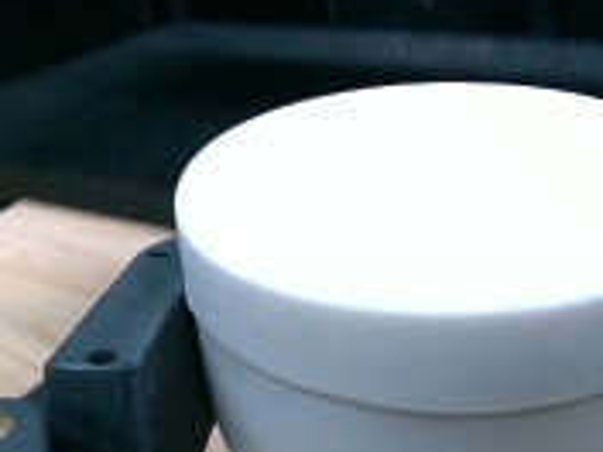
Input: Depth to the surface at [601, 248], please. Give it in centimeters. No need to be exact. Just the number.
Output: 6
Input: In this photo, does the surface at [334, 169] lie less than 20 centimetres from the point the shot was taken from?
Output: yes
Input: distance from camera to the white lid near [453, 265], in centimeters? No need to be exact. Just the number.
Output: 6
